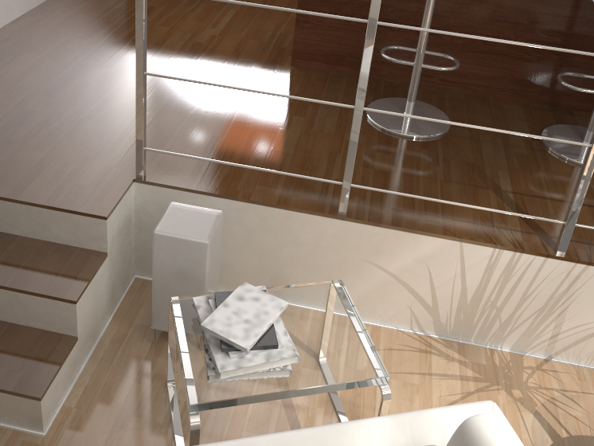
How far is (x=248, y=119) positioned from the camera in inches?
119

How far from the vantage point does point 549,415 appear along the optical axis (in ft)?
8.18

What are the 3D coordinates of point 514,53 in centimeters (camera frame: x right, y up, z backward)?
(106, 82, -335)

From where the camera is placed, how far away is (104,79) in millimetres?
3209

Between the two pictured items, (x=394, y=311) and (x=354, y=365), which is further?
(x=394, y=311)

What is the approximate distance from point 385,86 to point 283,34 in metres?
0.80

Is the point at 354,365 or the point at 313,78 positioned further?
the point at 313,78

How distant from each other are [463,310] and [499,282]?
18 centimetres

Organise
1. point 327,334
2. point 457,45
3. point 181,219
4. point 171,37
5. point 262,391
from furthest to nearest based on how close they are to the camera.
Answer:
point 171,37
point 457,45
point 181,219
point 327,334
point 262,391

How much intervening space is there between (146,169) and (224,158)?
31 centimetres

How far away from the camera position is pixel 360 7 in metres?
3.33

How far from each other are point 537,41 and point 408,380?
1768 mm

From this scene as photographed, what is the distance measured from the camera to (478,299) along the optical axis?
8.56 feet

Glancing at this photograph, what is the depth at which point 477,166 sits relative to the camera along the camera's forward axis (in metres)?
2.90

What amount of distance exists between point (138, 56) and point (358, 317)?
1.11 meters

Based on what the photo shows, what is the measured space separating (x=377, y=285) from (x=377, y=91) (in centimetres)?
117

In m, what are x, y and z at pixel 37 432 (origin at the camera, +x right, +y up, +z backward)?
(-0.78, -0.62, -2.20)

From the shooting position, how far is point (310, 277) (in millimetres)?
2678

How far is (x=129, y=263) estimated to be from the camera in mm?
2720

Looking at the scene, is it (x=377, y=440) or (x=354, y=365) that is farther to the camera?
(x=354, y=365)

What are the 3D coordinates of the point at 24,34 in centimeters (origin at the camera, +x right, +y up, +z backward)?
(-145, 99, -355)

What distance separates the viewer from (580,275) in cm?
248

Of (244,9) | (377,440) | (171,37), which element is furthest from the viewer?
(244,9)
